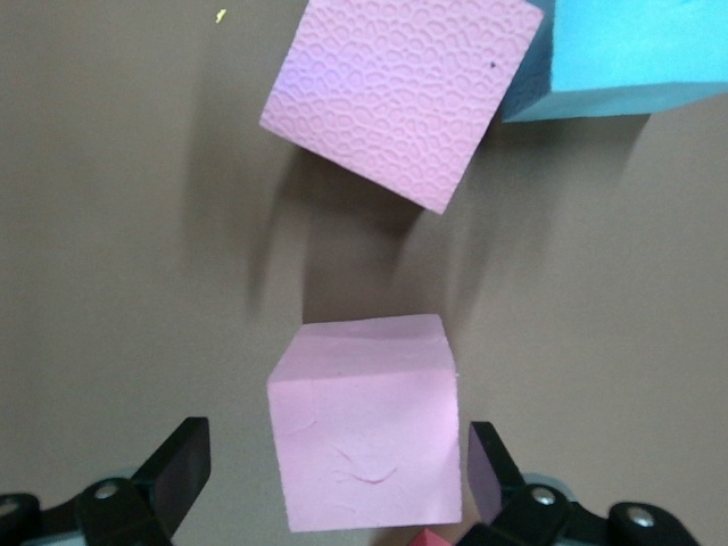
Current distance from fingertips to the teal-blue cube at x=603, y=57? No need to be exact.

6 in

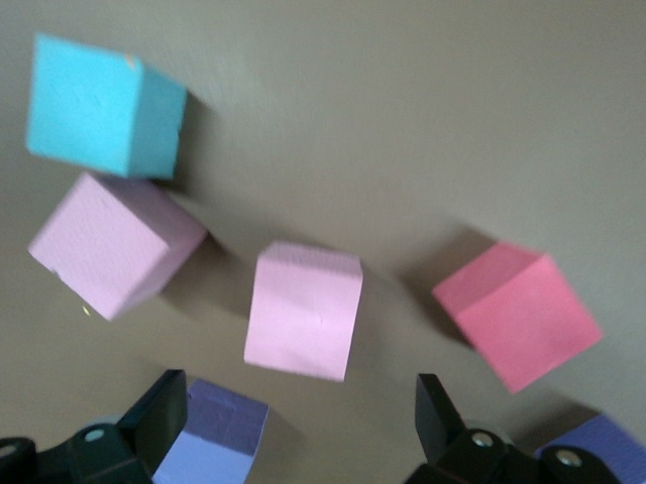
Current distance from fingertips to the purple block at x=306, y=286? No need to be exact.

3 in

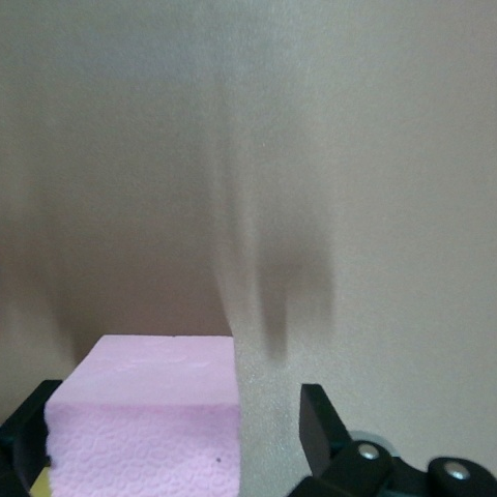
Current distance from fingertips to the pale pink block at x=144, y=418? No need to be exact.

2 in

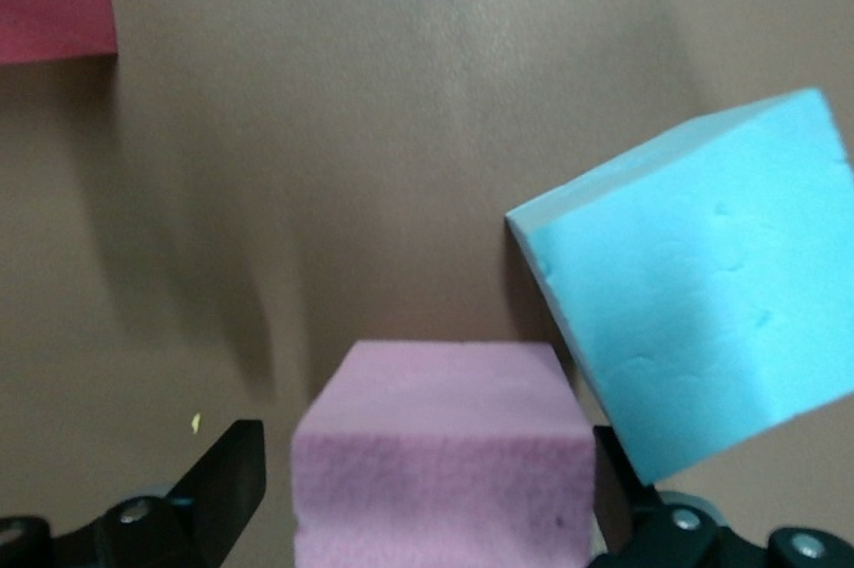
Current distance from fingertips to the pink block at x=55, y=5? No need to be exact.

6 in

